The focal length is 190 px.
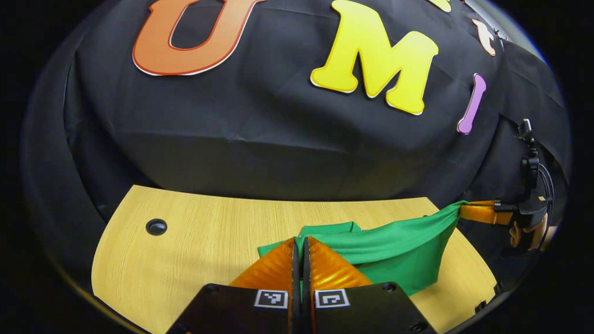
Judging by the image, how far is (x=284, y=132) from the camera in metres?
0.415

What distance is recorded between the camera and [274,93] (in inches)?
14.47

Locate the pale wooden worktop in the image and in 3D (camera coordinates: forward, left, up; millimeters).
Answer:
(189,237), at (324, 231, -171)

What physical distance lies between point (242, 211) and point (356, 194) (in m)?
0.359

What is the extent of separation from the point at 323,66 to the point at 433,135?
423mm

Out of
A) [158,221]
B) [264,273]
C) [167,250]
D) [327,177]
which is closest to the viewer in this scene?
[264,273]

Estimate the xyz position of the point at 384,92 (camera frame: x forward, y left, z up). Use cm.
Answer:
(40.5, -22.5, 21.9)

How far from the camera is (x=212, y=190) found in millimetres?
462

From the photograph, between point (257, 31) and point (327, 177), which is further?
point (327, 177)

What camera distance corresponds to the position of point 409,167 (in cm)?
54.2

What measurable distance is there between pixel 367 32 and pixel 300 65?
0.206 meters

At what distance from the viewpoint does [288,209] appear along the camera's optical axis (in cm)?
48.3

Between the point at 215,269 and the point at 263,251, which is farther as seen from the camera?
the point at 263,251

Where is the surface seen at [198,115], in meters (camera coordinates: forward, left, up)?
(0.352, 0.217, 0.127)

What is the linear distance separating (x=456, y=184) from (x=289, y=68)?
3.141ft

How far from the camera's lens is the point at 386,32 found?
12.37 inches

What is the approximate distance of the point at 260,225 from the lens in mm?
415

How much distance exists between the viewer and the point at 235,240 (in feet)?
1.170

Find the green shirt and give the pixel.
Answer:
(398,248)
